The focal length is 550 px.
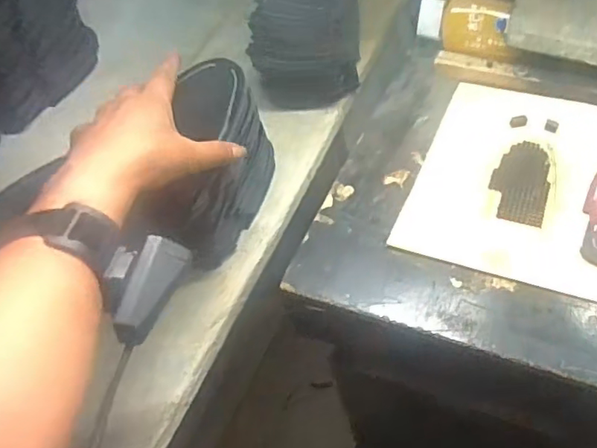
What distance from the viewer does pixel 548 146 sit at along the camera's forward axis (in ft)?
1.820

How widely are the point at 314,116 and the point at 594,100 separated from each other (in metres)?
0.326

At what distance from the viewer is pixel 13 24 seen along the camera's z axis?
0.719 meters

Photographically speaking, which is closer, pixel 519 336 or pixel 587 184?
pixel 519 336

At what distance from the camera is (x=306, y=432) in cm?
120.9

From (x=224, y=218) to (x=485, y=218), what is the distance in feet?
0.835

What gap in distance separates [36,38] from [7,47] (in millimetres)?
36

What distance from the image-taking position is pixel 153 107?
1.557 ft

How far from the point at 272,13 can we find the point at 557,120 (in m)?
0.360

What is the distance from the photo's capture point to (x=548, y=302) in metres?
0.448

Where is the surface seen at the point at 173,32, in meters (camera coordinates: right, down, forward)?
(-0.171, -0.276, 0.852)

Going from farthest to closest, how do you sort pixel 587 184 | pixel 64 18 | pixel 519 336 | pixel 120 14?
pixel 120 14, pixel 64 18, pixel 587 184, pixel 519 336

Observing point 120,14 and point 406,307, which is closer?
point 406,307

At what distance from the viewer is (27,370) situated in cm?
32.1

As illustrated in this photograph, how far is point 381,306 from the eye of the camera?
47.9cm

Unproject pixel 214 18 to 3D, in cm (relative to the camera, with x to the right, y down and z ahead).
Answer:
(-11.6, -30.1, 85.9)

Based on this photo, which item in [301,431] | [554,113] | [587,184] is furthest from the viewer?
[301,431]

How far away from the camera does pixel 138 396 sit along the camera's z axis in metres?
0.489

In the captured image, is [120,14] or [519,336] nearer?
[519,336]

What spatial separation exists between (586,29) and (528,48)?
0.066 meters

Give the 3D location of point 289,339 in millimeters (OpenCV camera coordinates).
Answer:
(-13, 254, 1220)

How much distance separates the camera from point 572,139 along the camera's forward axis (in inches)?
21.77

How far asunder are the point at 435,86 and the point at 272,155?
21.0 cm
